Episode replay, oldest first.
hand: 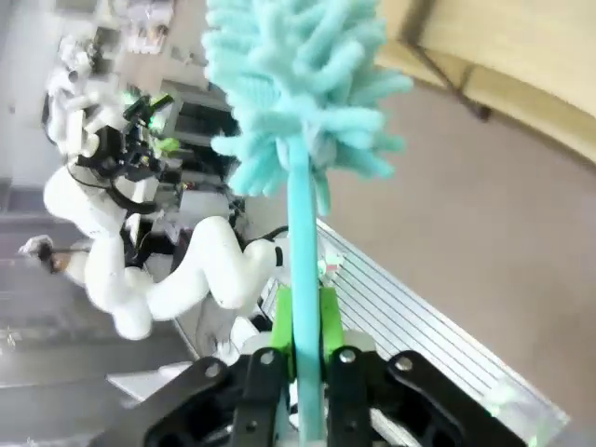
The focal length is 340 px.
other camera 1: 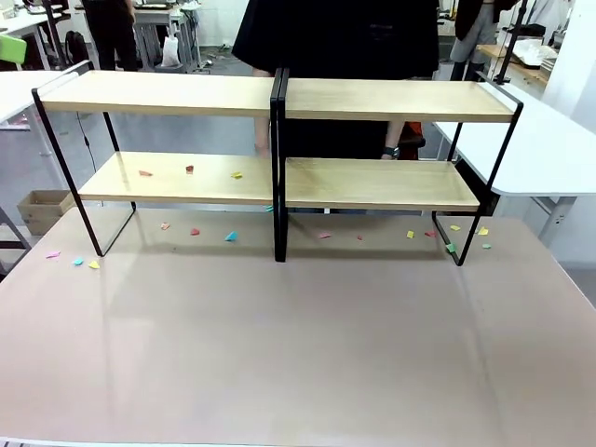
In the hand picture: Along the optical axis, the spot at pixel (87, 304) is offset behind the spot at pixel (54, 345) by 73.1 centimetres.
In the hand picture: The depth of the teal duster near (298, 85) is 11.3 centimetres.
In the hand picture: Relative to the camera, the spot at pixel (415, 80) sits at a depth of 68.5 centimetres.
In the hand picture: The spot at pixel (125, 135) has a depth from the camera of 50.7 centimetres.
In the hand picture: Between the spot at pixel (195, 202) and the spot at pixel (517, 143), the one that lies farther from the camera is the spot at pixel (195, 202).
